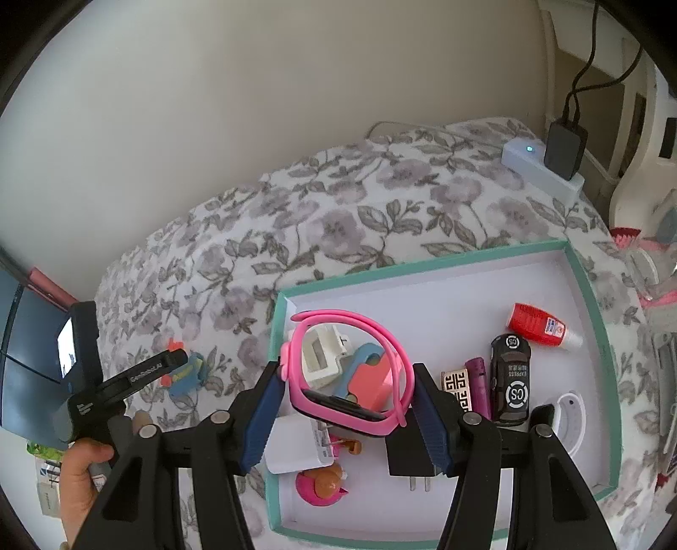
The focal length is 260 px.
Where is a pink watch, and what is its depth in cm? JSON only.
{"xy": [332, 409], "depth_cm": 10.3}
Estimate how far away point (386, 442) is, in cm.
16.3
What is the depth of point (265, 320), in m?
0.29
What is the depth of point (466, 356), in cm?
19.6
